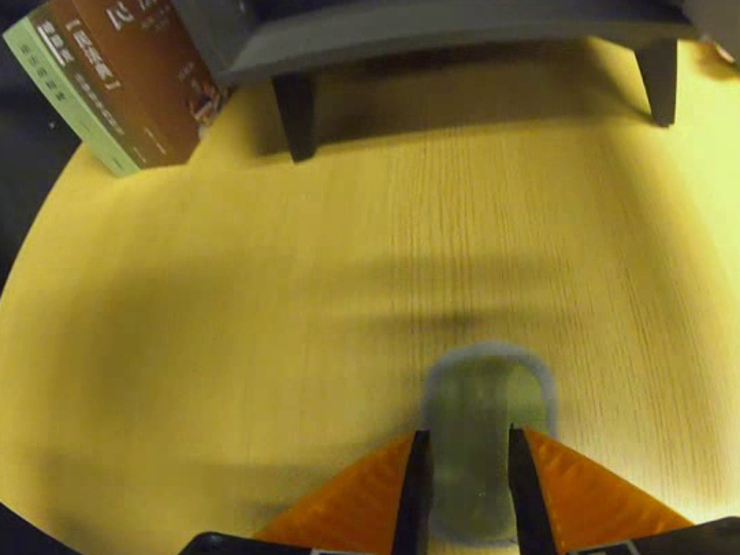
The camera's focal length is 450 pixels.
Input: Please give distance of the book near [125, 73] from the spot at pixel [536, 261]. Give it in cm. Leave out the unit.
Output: 40.6
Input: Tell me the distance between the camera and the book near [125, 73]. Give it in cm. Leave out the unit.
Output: 33.5
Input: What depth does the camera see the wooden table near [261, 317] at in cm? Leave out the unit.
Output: 30.6
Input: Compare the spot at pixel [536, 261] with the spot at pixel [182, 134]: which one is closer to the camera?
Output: spot at pixel [536, 261]
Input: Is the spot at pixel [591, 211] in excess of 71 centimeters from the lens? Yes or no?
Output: no
